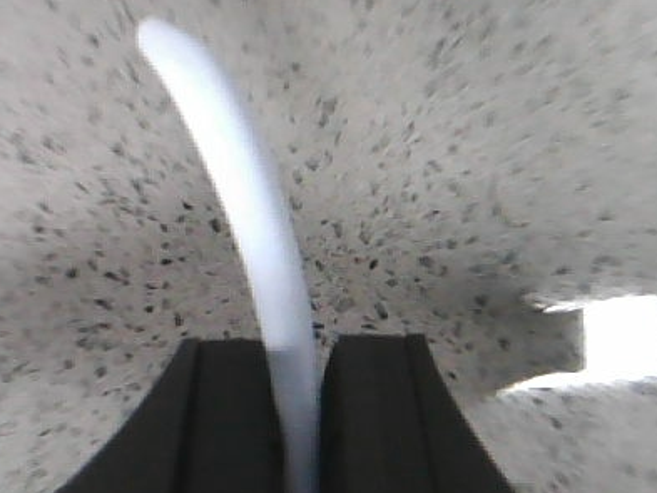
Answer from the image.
In this image, the depth of the surface at x=32, y=157 is roughly 17.6 centimeters.
The spoon seen at x=243, y=181 sits 9.8 centimeters from the camera.
The scene depth at the surface at x=333, y=452 is 9.6 centimeters.
The estimated depth of the surface at x=22, y=5 from the camera is 17.3 centimeters.
